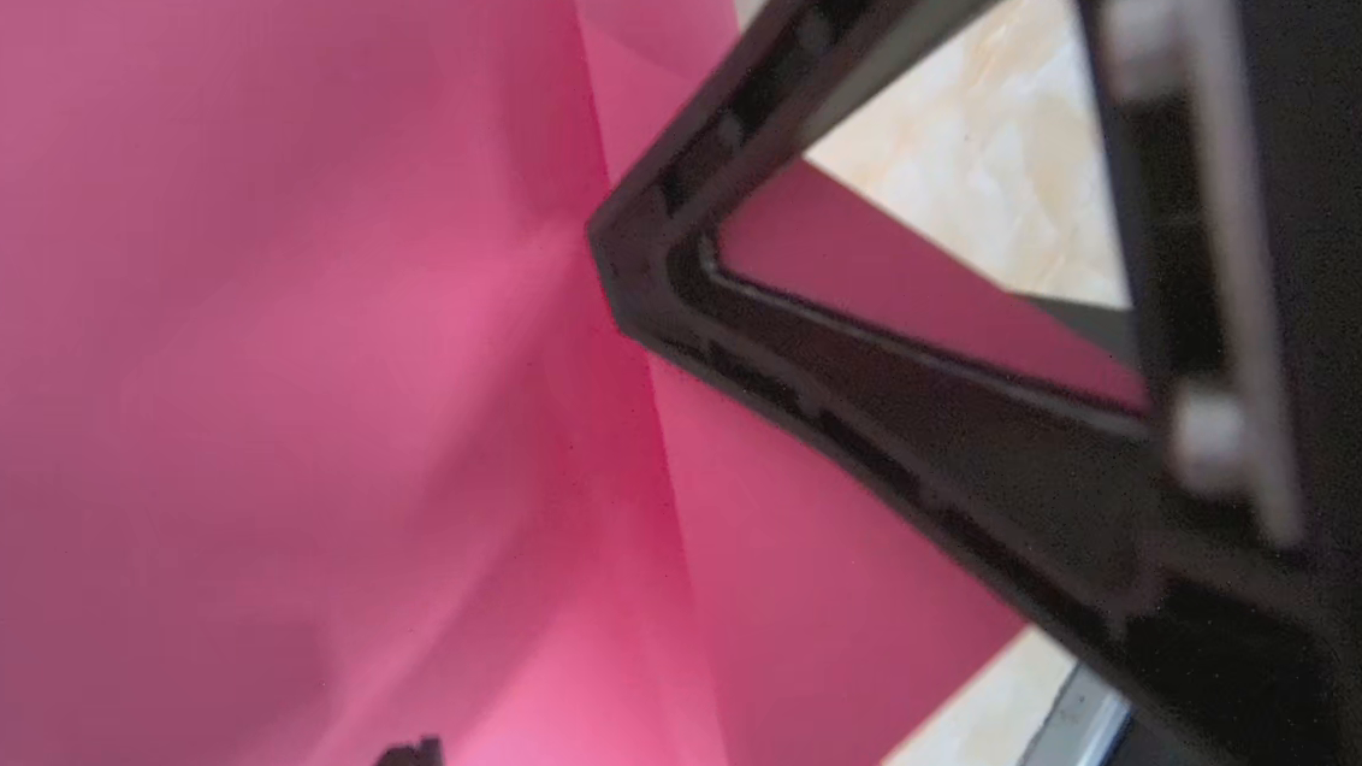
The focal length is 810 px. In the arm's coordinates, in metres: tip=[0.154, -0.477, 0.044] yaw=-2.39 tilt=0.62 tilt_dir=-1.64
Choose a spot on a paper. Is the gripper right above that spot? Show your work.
Paper: at (219, 476)
Going straight down, the gripper lands at: (484, 662)
Offset right in the image ≈ -0.035 m
Offset up in the image ≈ 0.030 m
Image right, in the arm's axes = (cos(yaw), sin(yaw)) = (cos(-2.39), sin(-2.39)) = (-0.731, -0.683)
Image up, in the arm's axes = (-sin(yaw), cos(yaw)) = (0.683, -0.731)
Move = offset right · image right + offset up · image up = -0.035 · (-0.731, -0.683) + 0.030 · (0.683, -0.731) = (0.046, 0.002) m
Goal = tip + move = (0.154, -0.477) + (0.046, 0.002) = (0.200, -0.475) m
Distance to move = √(0.046² + 0.002²) = 0.046 m
Lined up (within 0.02 m)? 0.046 ≥ 0.02, so no
